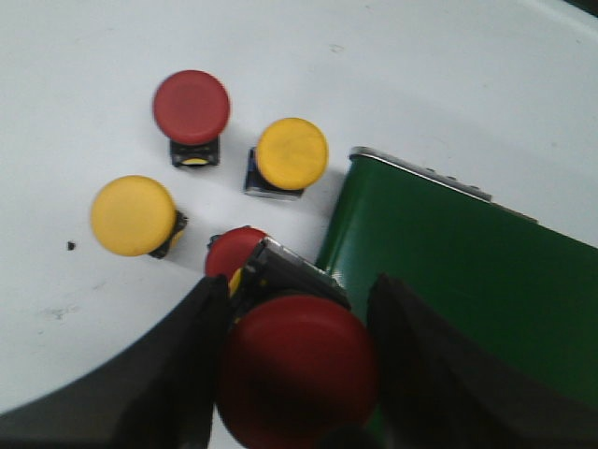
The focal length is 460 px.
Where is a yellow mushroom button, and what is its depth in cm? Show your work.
Location: (291, 150)
Edges: (256, 153), (327, 153)
Apparent size = 327 − 256 = 71 px
Actual size ≈ 3.7 cm
Distance = focal length × actual size ÷ apparent size = 460 × 3.7 ÷ 71 = 24.0 cm
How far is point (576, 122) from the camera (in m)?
0.358
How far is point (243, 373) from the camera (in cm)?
10.2
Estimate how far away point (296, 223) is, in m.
0.307
